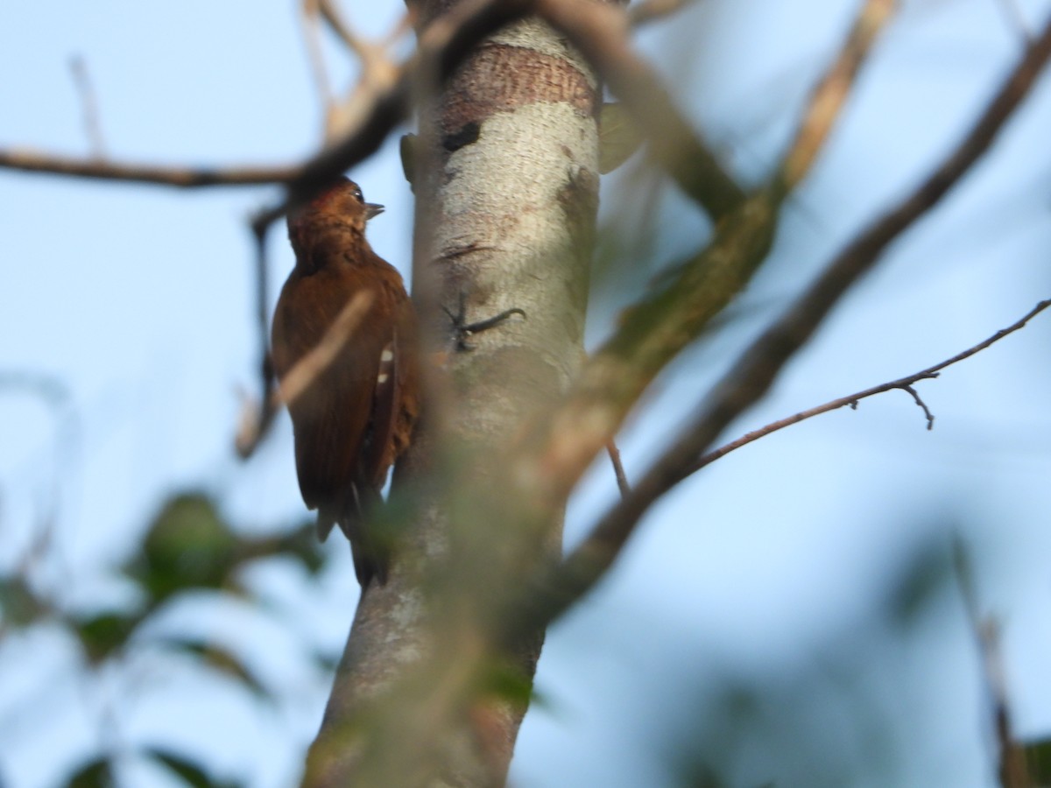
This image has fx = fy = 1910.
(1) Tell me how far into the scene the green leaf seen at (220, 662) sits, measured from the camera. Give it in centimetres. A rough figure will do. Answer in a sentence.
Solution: The distance between the lens and the green leaf seen at (220, 662) is 77 centimetres.
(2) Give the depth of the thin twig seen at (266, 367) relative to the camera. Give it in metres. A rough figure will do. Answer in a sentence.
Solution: The thin twig seen at (266, 367) lies at roughly 0.75 metres from the camera.
